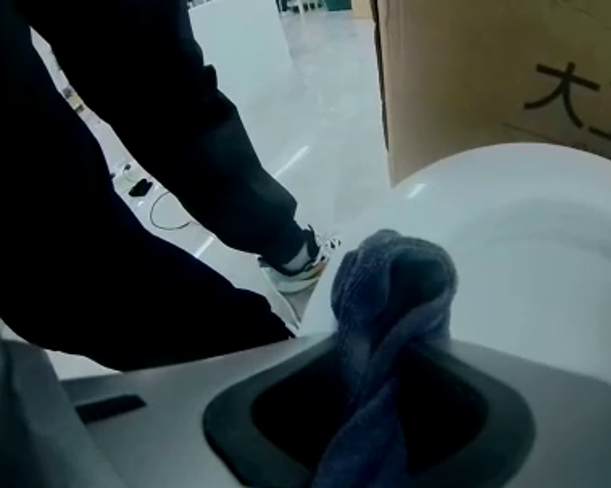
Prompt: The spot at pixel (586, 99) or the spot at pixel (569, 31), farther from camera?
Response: The spot at pixel (586, 99)

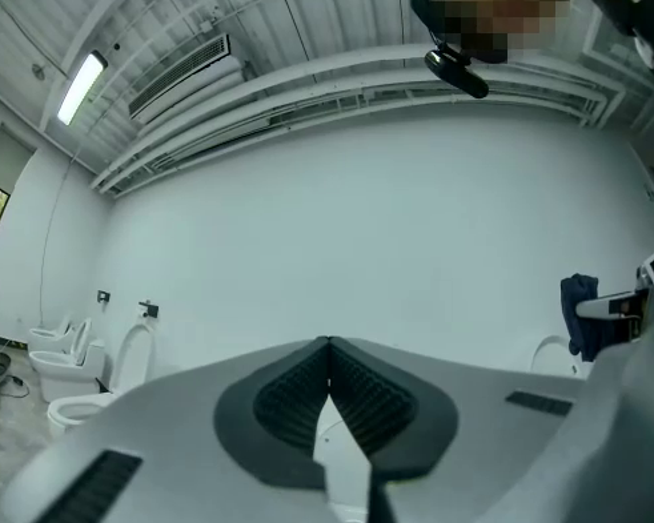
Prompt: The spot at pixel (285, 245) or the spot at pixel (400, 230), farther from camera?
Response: The spot at pixel (285, 245)

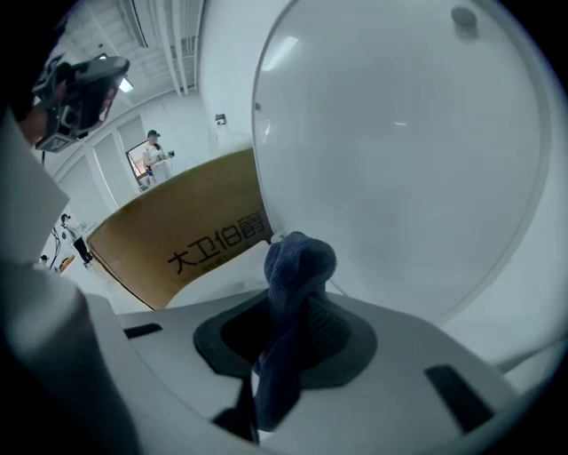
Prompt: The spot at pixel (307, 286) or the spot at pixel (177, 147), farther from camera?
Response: The spot at pixel (177, 147)

